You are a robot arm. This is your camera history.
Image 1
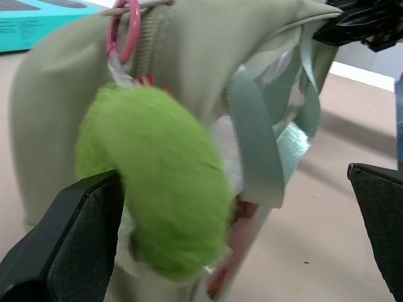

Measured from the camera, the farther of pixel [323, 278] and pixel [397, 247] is pixel [323, 278].
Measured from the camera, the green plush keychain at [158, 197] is 0.079 meters away.
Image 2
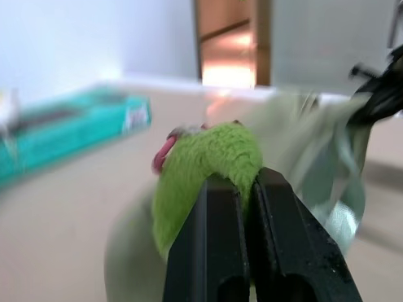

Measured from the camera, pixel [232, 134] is 0.101 meters away.
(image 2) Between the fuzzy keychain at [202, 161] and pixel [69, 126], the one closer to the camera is the fuzzy keychain at [202, 161].
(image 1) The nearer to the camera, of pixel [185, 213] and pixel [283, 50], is pixel [185, 213].
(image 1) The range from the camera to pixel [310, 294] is 0.207 meters.
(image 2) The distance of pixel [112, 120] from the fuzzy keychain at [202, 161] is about 0.478 meters.
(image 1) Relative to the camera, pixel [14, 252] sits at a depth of 0.061 meters.
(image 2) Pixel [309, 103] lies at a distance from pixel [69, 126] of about 0.386 meters.
